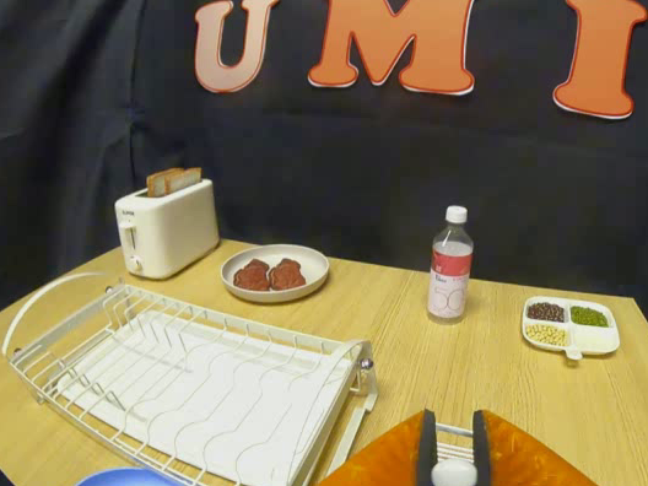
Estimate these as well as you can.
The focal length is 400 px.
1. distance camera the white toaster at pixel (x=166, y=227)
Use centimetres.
69.0 cm.
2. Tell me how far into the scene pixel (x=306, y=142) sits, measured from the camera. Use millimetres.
846 mm.
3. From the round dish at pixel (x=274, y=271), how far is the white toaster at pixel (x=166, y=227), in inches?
8.7 in.
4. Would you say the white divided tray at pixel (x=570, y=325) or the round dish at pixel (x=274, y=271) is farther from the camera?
The round dish.
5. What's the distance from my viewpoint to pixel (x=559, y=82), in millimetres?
554 mm.
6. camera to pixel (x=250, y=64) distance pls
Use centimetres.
84.5 cm.
